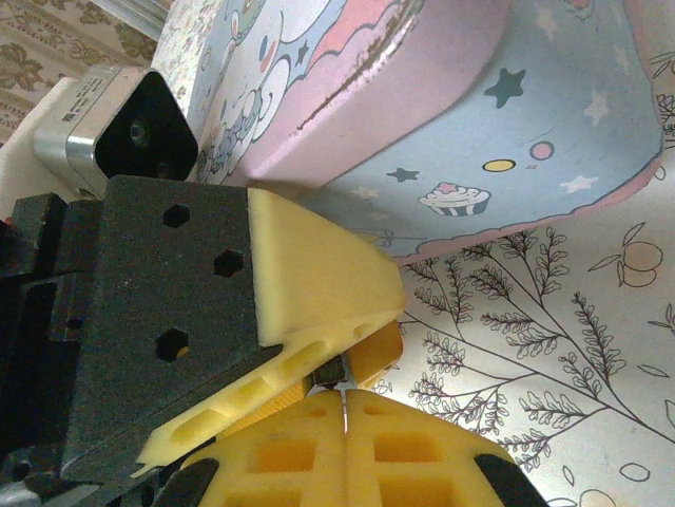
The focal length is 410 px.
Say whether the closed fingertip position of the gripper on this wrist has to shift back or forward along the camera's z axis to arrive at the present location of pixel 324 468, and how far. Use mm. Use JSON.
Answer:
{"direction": "back", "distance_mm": 33}

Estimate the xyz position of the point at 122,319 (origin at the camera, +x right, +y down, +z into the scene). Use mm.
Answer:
(-39, 12, 74)

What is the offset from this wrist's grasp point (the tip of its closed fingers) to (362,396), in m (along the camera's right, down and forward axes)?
(0.003, -0.006, -0.008)

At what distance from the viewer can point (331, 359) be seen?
96 mm

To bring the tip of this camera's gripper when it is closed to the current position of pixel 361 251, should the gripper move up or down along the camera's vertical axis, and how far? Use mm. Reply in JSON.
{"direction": "up", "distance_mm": 36}

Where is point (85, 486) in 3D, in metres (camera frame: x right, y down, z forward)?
(-0.046, 0.042, 0.073)

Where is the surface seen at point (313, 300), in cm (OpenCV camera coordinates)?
(-0.5, 0.9, 8.0)

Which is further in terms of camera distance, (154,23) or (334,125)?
(154,23)

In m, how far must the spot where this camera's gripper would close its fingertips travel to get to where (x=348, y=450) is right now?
0.028

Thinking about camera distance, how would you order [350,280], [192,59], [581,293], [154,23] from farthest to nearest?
[154,23] → [192,59] → [581,293] → [350,280]

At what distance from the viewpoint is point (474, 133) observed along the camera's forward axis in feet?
0.252

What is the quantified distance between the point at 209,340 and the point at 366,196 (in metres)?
0.049

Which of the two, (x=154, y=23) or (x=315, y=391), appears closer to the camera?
(x=315, y=391)

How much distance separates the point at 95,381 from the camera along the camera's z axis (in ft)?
0.224

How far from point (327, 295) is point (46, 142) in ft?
0.327

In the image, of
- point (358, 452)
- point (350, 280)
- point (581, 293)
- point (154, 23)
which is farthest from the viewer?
point (154, 23)

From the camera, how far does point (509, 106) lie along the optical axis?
0.234ft

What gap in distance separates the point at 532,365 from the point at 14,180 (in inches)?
6.45

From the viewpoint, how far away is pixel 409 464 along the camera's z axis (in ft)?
0.200

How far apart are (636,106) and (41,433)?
131 millimetres

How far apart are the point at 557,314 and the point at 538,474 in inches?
1.89

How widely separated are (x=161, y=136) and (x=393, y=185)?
91mm

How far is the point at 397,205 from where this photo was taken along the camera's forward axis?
103 millimetres

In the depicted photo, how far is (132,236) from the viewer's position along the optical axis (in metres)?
0.083

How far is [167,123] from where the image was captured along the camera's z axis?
0.143 meters

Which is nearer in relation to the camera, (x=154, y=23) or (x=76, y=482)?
(x=76, y=482)

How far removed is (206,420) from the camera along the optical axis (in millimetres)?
80
